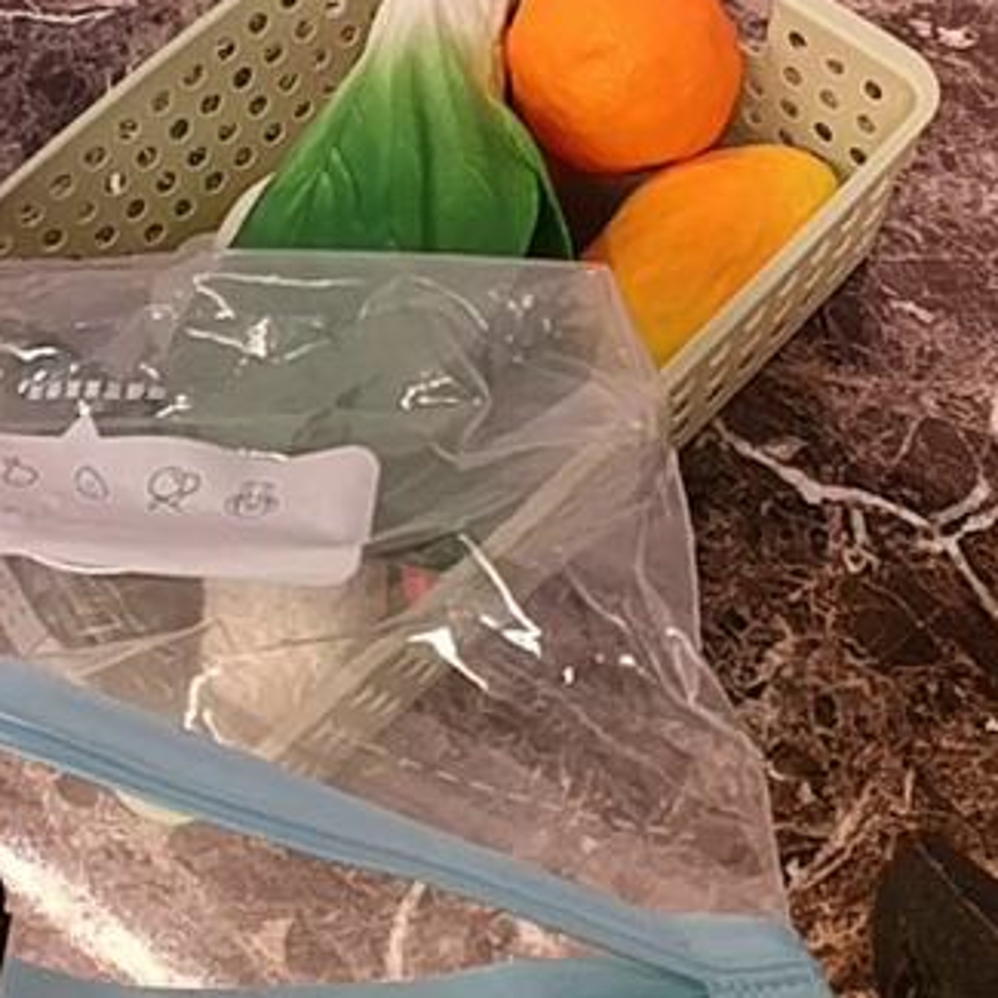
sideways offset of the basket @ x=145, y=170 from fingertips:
left 10.5 centimeters
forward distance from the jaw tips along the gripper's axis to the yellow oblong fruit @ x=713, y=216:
22.4 centimeters
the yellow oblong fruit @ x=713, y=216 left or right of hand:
right
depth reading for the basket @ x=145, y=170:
36.1 centimeters
